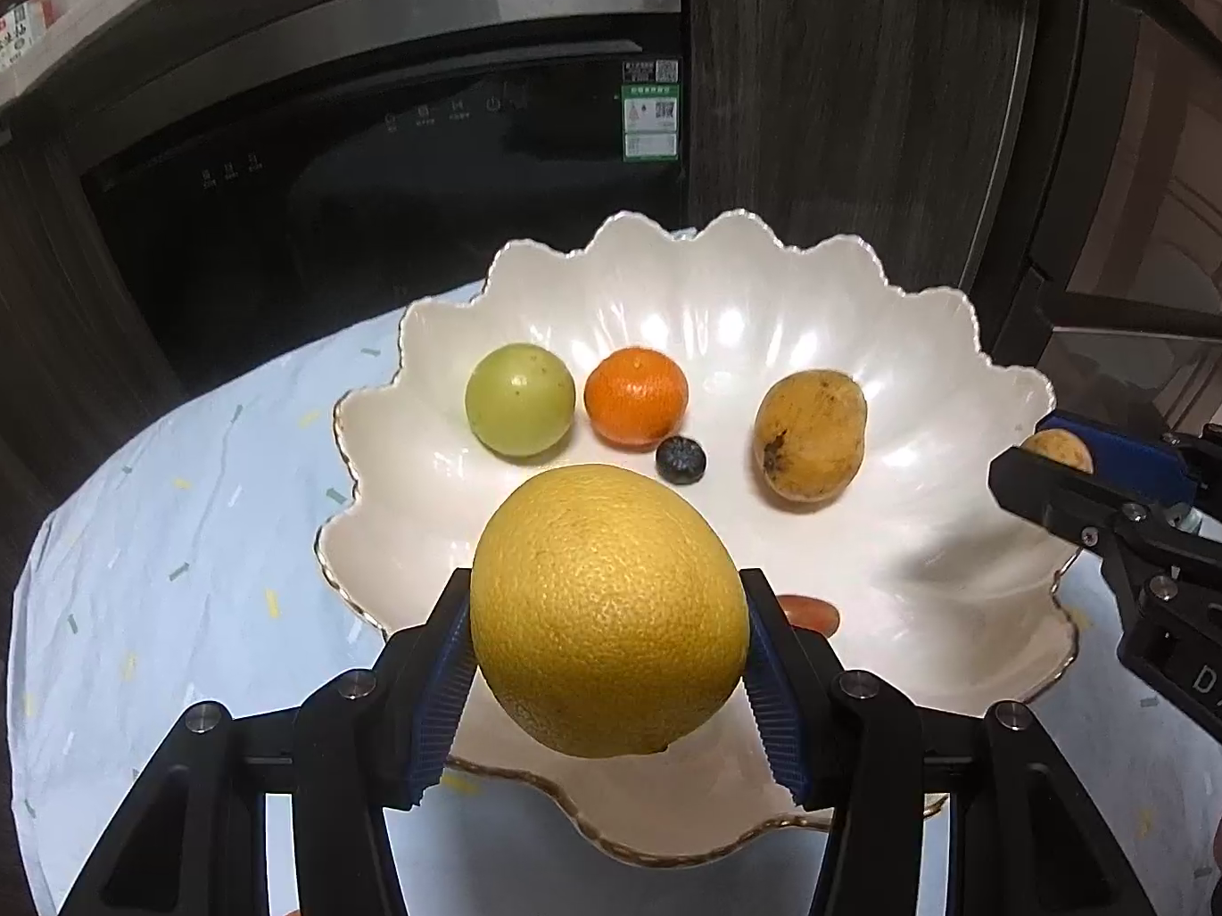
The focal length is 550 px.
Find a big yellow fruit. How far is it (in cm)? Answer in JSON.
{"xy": [605, 596], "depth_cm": 8.1}
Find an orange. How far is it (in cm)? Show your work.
Pixel: (635, 394)
Endpoints: (583, 394), (687, 399)
Apparent size = √((687 - 583)² + (399 - 394)²) = 104 px
Actual size ≈ 4.5 cm
Distance from the camera = focal length × actual size / apparent size = 550 × 4.5 / 104 = 23.8 cm
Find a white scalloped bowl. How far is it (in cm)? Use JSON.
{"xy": [942, 588], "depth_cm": 18.0}
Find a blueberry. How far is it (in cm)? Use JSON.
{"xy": [680, 455], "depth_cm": 23.0}
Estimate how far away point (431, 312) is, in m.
0.23
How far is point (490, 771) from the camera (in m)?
0.11
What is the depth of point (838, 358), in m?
0.26
